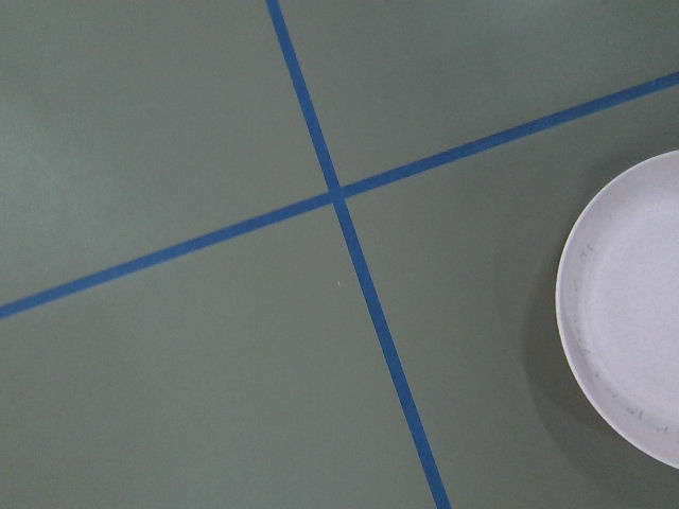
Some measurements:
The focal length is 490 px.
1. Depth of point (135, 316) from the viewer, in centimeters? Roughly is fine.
39
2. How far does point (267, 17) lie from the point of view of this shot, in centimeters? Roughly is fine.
42
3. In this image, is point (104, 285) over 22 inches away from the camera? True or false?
False.
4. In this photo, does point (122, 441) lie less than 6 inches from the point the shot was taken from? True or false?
False.
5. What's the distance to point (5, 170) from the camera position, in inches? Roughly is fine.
16
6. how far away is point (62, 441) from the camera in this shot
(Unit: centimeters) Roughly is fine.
38
